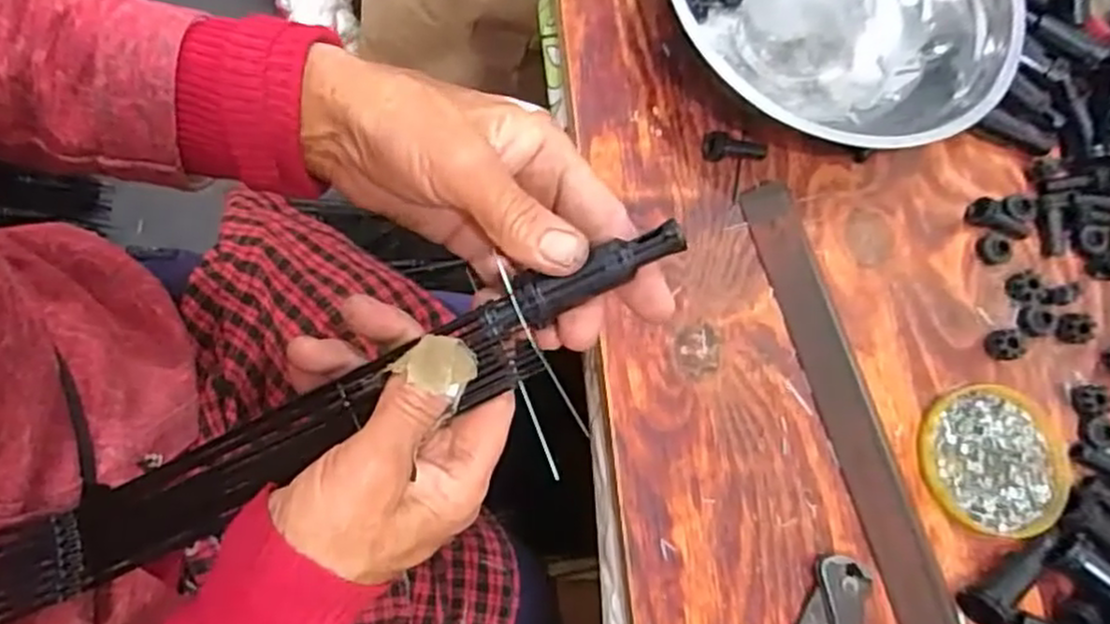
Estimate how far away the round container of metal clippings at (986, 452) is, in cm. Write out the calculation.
Endpoints: (919, 463), (1070, 463)
Actual span ≈ 8.9 cm
Span in pixels = 1070 - 919 = 151 px
Focal length ≈ 730 px
Depth = focal length × actual span / span in pixels = 730 × 8.9 / 151 = 43.0 cm
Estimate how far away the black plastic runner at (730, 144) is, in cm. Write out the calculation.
Endpoints: (701, 147), (766, 147)
Actual span ≈ 4.1 cm
Span in pixels = 766 - 701 = 65 px
Depth = focal length × actual span / span in pixels = 730 × 4.1 / 65 = 46.0 cm
